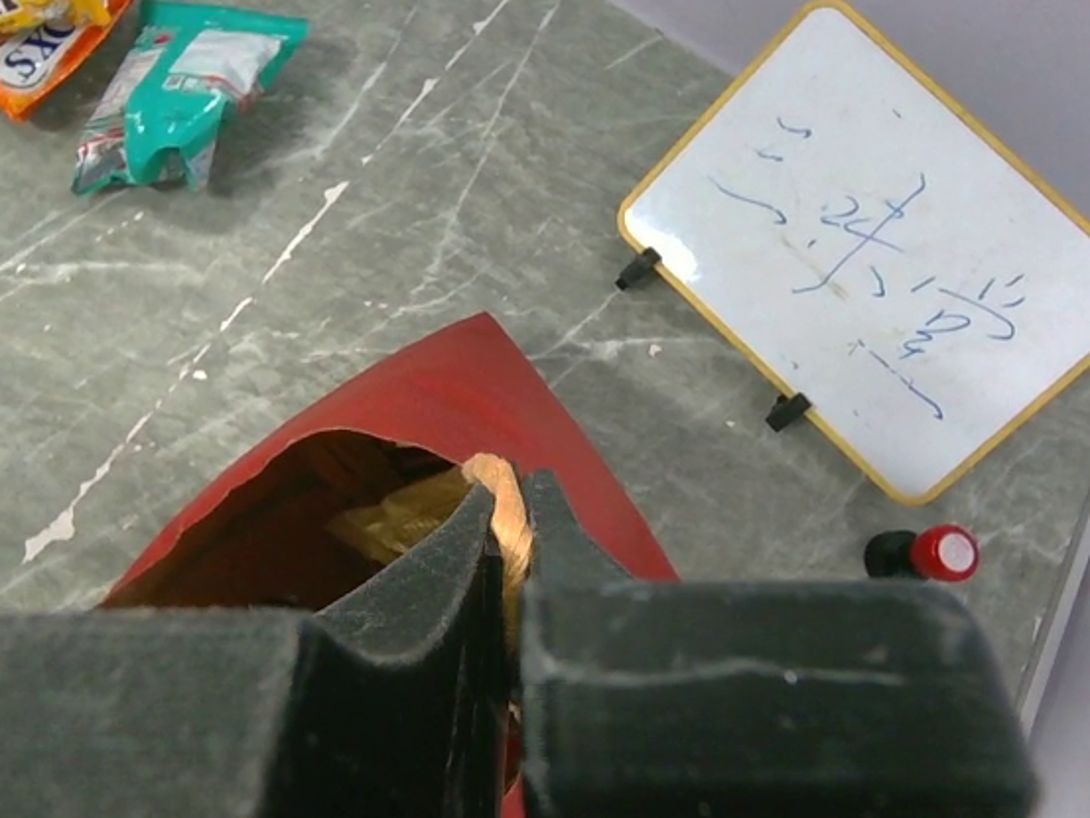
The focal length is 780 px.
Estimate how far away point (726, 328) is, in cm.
54.9
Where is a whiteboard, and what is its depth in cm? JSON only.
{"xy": [838, 217], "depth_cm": 52.5}
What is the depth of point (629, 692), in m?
0.031
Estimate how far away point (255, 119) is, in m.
0.579
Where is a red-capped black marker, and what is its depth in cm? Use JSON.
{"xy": [943, 552], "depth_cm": 47.4}
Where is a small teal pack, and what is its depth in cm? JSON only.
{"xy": [198, 64], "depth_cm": 51.8}
